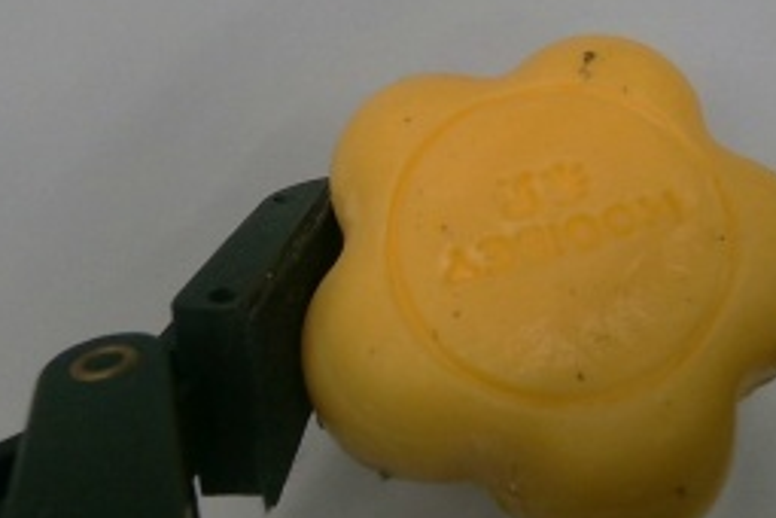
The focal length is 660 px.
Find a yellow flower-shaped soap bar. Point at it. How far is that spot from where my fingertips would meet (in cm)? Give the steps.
Where the fingertips would meet: pixel (540, 227), depth ~ 11.4 cm
Yellow flower-shaped soap bar: pixel (576, 287), depth ~ 6.6 cm
Ahead = object depth - fingertip depth = 6.6 - 11.4 = -4.8 cm
Right of the fingertips ~ 0.0 cm
Down from the fingertips ~ 0.3 cm
Straight-line distance = sqrt(ahead**2 + right**2 + down**2) = sqrt((-4.8)**2 + 0.0**2 + 0.3**2) = 4.8 cm
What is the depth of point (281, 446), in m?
0.073
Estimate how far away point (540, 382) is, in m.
0.063
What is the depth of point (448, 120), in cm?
7.6
